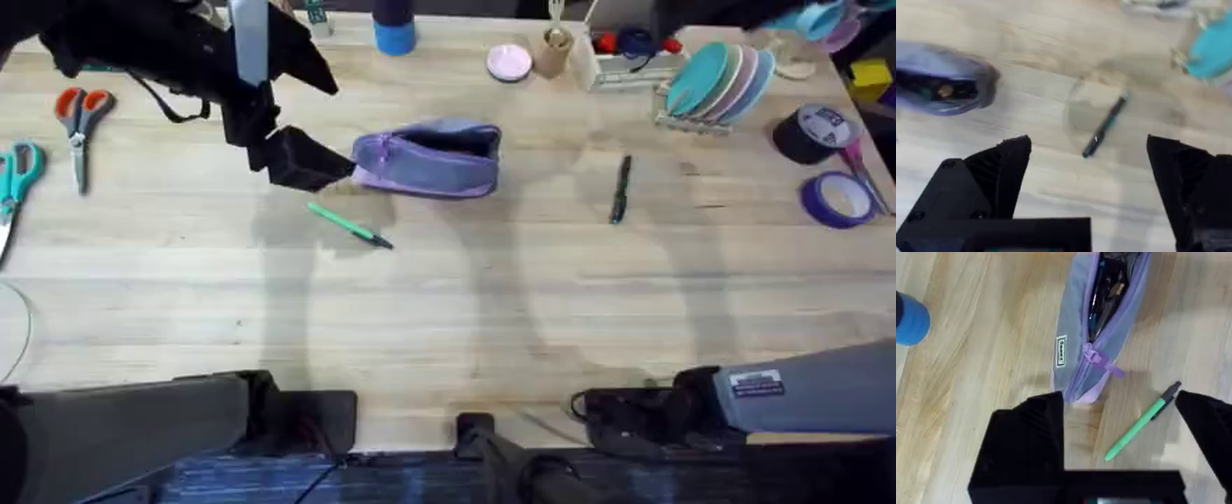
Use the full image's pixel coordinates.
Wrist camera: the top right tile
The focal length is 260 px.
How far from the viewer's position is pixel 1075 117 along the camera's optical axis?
46.2 cm

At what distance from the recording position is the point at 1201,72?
35.7cm

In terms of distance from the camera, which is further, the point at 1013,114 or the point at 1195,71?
the point at 1013,114

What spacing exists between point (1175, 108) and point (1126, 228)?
24.5 cm

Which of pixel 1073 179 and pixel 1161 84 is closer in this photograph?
pixel 1161 84

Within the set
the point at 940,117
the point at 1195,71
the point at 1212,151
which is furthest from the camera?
the point at 940,117

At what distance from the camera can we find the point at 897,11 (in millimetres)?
460

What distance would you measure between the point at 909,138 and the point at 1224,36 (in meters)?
0.55

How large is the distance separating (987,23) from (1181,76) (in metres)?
0.35

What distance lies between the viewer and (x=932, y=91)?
1.453ft

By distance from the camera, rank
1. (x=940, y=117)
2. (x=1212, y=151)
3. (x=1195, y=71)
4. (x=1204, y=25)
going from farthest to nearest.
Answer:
(x=940, y=117)
(x=1212, y=151)
(x=1204, y=25)
(x=1195, y=71)

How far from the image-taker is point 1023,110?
468mm

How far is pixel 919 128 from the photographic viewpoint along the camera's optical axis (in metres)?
0.49

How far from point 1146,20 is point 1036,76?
0.699ft

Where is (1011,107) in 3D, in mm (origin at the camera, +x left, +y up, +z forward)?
(94, 33, 469)

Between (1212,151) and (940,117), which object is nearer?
(1212,151)

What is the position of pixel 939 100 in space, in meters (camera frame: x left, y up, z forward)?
(0.199, 0.041, 0.432)

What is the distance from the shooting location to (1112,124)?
1.499ft

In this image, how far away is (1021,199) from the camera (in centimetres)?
49.7

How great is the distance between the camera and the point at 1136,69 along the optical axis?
1.438 feet

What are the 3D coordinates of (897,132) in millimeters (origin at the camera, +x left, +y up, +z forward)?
(301, -12, 496)

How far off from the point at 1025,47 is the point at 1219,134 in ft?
1.25

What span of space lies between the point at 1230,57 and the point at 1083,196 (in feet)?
1.09
